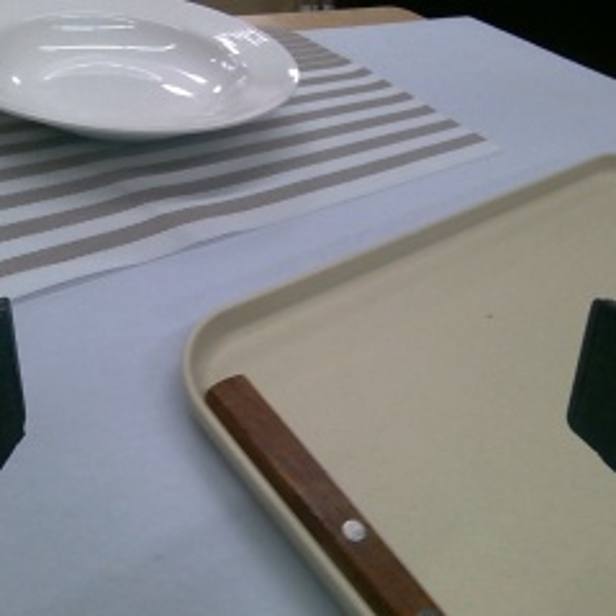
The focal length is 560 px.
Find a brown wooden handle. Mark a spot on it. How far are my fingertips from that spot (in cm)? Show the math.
Where the fingertips would meet: pixel (286, 318), depth ≈ 11.2 cm
Brown wooden handle: pixel (309, 494), depth ≈ 15.7 cm
Ahead = object depth - fingertip depth = 15.7 - 11.2 = 4.5 cm
Right of the fingertips ≈ 1.1 cm
Down from the fingertips ≈ 5.0 cm
Straight-line distance = √(ahead² + right² + down²) = √(4.5² + 1.1² + 5.0²) = 6.8 cm
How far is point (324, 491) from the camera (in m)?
0.159
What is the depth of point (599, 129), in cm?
45.0
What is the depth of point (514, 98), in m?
0.470
